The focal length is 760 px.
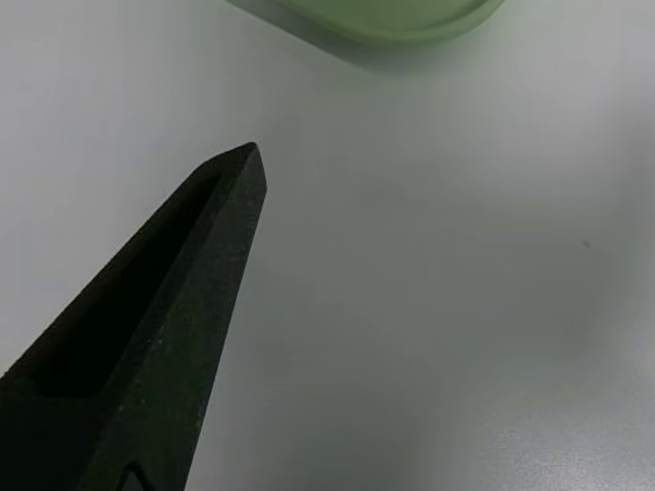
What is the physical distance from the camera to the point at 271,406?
19.6 centimetres

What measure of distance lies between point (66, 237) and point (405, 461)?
0.10m

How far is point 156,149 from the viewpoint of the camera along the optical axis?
0.21 m

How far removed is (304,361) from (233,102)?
70 mm

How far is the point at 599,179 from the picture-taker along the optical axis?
192 millimetres

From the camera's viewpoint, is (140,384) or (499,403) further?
(499,403)

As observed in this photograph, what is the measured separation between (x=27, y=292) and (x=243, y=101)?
71 millimetres

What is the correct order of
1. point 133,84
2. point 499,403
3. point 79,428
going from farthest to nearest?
1. point 133,84
2. point 499,403
3. point 79,428

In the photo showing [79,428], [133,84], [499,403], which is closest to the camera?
[79,428]

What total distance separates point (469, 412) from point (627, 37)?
0.11 meters

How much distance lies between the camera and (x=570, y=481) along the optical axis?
0.605 feet

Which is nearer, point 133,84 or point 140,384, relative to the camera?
point 140,384

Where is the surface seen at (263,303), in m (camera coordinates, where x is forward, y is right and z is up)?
(0.199, -0.015, -0.014)

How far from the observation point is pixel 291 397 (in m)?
0.20

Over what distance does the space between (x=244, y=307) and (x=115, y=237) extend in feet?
0.12

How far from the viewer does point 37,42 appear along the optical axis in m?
0.21

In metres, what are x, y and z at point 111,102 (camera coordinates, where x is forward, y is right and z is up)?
(0.209, -0.054, 0.037)

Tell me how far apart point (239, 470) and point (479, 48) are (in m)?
0.12

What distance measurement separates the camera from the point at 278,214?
0.658ft

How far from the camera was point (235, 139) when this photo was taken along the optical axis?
0.669 feet

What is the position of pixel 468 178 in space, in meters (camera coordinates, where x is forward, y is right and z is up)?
(0.196, 0.037, 0.018)

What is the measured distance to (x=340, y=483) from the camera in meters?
0.19
